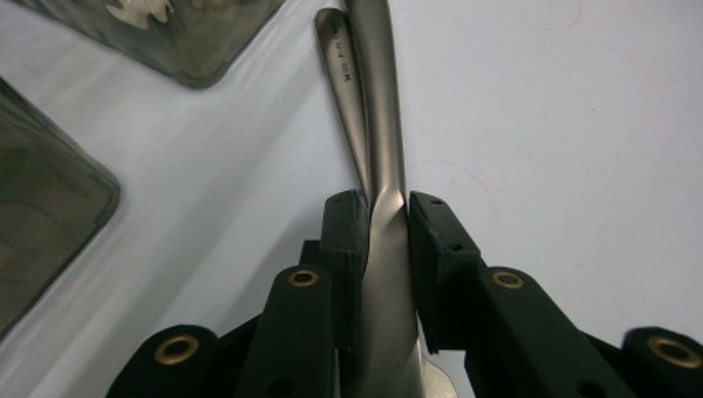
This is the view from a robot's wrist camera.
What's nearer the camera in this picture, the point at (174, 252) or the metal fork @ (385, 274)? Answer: Looks like the metal fork @ (385, 274).
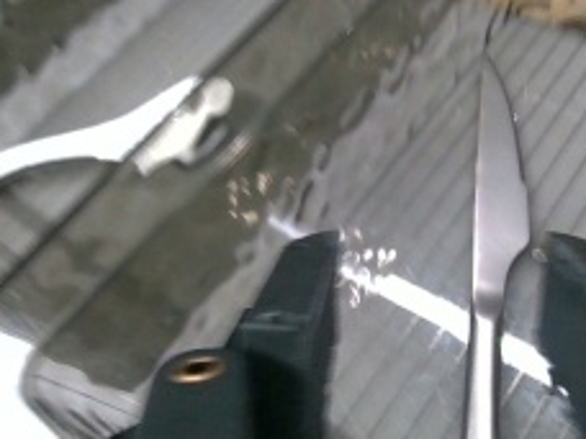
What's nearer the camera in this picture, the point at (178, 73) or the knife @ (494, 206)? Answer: Looks like the knife @ (494, 206).
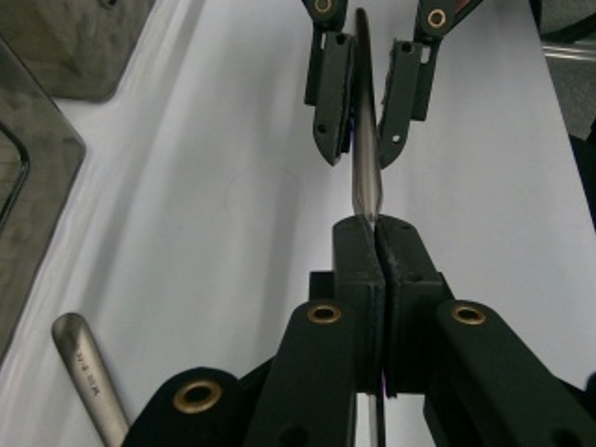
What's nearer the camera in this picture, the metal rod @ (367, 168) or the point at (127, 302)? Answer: Looks like the metal rod @ (367, 168).
